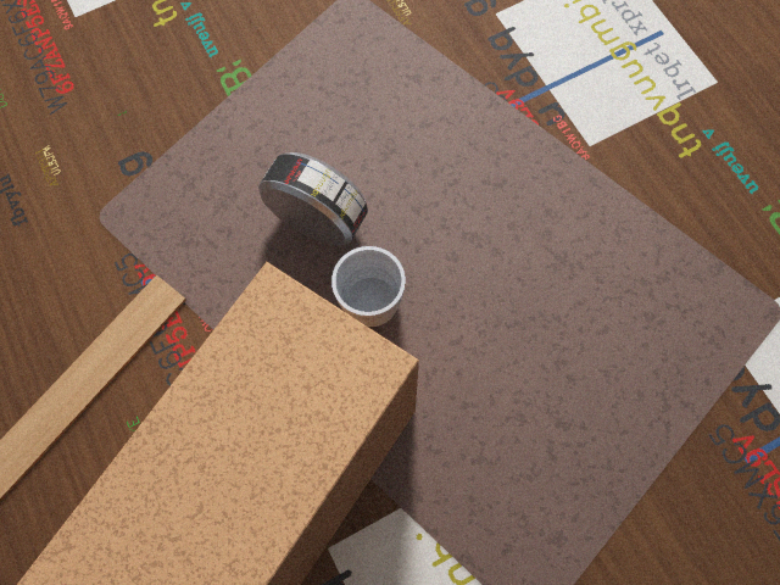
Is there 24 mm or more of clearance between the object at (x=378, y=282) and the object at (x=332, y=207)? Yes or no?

no

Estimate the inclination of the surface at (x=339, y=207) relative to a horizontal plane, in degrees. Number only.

47

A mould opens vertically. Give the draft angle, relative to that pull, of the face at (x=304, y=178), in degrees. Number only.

89

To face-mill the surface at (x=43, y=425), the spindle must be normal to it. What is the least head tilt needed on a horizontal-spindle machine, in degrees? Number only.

90

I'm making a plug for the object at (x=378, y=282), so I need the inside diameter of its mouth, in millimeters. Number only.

50

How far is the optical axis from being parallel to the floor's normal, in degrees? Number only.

19

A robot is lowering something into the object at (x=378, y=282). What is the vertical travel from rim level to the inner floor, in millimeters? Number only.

48

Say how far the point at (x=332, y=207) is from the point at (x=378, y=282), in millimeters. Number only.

86

